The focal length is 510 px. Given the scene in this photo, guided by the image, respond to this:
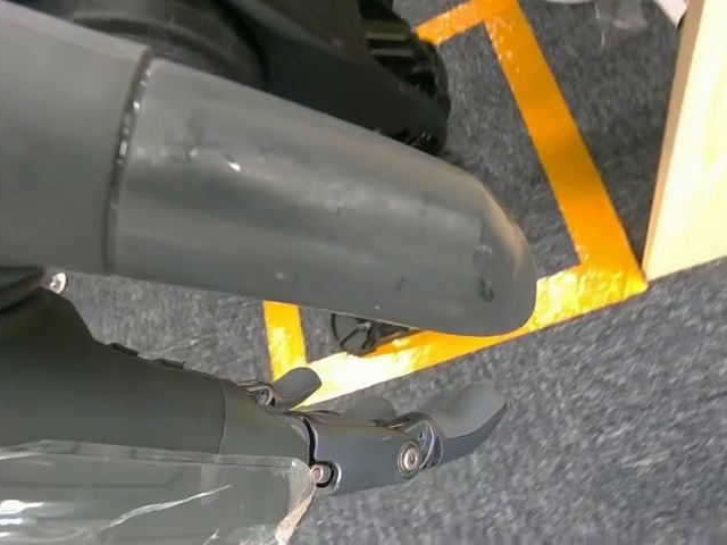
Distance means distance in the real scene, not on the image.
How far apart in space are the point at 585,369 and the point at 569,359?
23mm

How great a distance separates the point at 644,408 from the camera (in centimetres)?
61.6

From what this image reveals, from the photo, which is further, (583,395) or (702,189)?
(583,395)

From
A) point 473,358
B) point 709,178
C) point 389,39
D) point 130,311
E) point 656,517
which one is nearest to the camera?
point 389,39

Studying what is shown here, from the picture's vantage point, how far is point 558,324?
27.26 inches

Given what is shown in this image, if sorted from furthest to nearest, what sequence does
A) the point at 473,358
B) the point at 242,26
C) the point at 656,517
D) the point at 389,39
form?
1. the point at 473,358
2. the point at 656,517
3. the point at 389,39
4. the point at 242,26

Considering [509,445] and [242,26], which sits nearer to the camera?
[242,26]

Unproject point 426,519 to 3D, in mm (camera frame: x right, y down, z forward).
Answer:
(85, 334, 683)

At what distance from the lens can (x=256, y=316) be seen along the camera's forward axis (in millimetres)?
914

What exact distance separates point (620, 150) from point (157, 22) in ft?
2.350

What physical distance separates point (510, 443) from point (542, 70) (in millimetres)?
600

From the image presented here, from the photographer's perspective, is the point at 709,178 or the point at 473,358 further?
the point at 473,358

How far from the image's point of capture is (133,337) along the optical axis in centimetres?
102.6

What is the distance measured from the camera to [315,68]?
10.95 inches

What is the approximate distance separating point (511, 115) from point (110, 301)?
2.917 feet

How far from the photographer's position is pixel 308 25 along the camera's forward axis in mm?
263

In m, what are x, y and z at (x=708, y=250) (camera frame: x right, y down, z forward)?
(0.417, -0.027, 0.601)

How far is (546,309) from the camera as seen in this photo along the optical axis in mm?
707

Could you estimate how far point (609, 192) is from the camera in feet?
2.377

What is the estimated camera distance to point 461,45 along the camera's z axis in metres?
0.930

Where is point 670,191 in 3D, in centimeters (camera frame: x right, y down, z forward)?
(27.8, -7.3, 44.9)

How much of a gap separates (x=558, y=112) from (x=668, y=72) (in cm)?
16.4
